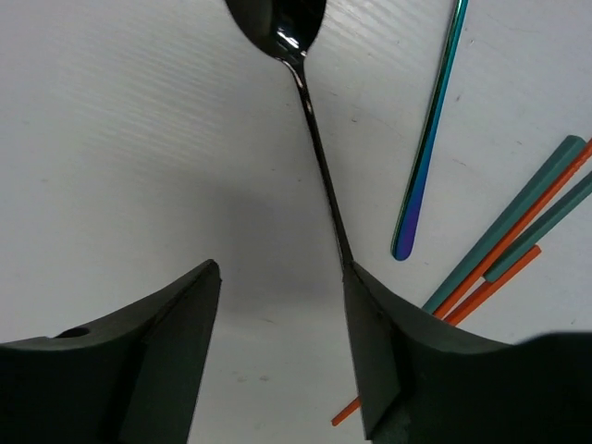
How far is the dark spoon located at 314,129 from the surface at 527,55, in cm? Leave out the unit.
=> 9.9
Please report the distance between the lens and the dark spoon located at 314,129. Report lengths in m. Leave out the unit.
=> 0.168
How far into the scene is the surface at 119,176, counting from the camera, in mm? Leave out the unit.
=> 177
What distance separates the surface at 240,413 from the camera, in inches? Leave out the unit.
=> 10.6
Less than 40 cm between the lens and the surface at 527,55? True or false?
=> true
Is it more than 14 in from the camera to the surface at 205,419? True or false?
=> false
